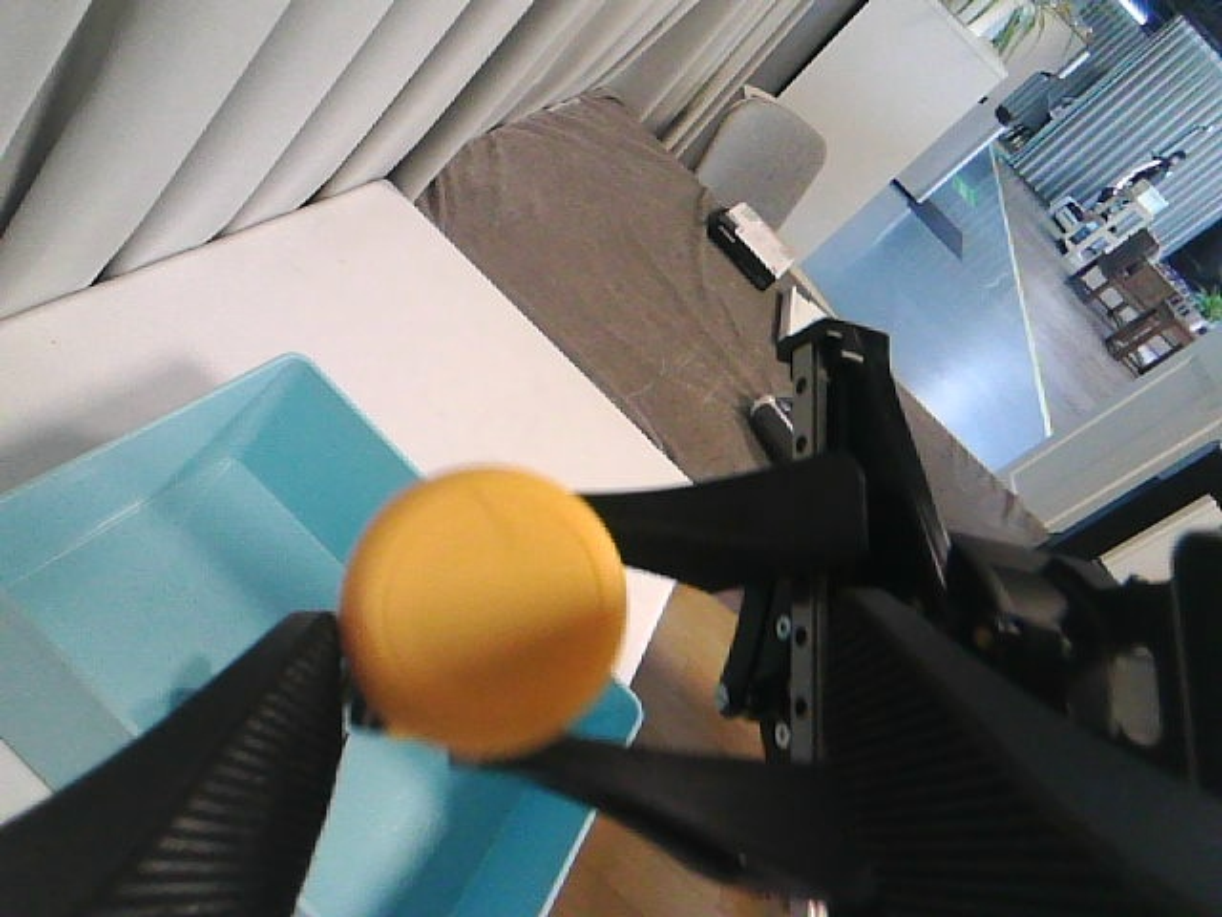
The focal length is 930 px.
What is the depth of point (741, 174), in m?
1.77
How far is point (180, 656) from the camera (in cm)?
53.1
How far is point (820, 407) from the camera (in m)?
0.23
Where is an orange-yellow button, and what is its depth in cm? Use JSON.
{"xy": [482, 606], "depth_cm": 12.2}
